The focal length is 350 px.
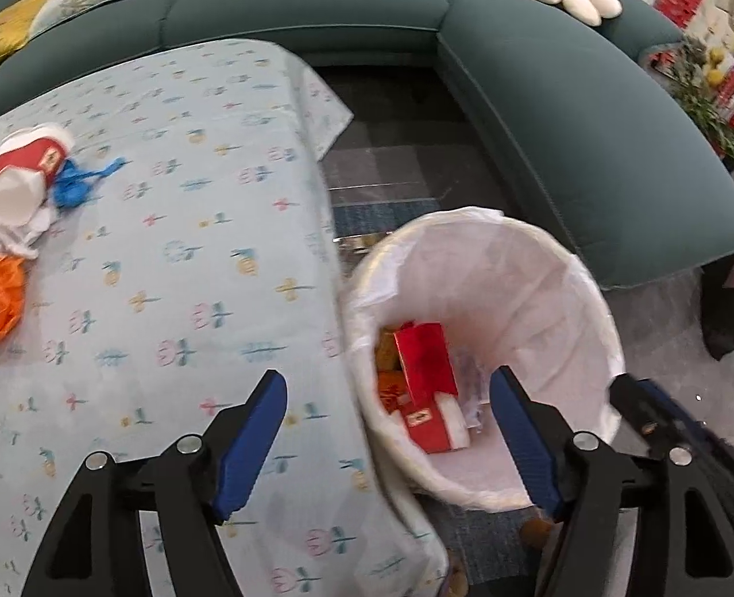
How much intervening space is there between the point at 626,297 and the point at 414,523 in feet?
3.078

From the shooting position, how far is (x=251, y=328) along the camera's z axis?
18.9 centimetres

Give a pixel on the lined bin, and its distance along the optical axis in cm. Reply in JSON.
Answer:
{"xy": [557, 272], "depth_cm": 30.6}

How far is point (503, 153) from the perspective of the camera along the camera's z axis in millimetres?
592

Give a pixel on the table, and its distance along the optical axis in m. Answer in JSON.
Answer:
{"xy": [246, 272], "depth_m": 0.203}

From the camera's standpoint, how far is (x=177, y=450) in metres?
0.074

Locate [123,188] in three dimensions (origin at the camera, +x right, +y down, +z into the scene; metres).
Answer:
(-0.193, -0.082, 0.220)

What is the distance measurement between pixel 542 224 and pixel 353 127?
63.7 cm

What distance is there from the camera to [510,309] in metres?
0.379

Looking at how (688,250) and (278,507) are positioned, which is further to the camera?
(688,250)

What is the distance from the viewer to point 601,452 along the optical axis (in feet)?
0.219

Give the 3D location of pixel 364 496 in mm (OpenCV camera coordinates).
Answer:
(-2, 101, 161)

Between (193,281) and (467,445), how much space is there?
1.123ft

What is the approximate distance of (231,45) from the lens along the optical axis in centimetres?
32.9

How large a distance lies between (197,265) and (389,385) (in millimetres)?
295

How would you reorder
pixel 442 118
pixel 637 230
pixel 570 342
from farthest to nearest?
pixel 442 118 > pixel 637 230 > pixel 570 342

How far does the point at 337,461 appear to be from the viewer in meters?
0.165

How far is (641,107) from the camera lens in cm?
49.5

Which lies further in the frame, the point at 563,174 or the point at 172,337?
the point at 563,174
